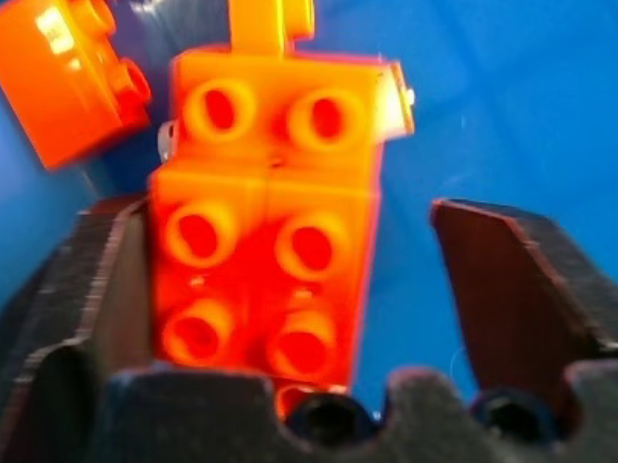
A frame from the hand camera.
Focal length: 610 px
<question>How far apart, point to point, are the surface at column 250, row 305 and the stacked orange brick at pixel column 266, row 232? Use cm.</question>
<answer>I get 1.3 centimetres.</answer>
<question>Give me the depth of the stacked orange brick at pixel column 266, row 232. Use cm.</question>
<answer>Maybe 9.4 centimetres.</answer>
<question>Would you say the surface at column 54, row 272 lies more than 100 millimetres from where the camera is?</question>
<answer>No.</answer>
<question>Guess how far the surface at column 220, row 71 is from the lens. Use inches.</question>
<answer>Estimated at 3.8 inches.</answer>
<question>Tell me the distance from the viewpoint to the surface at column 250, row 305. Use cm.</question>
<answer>It's roughly 9.8 centimetres from the lens.</answer>
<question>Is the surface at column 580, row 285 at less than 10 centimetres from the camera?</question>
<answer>Yes.</answer>
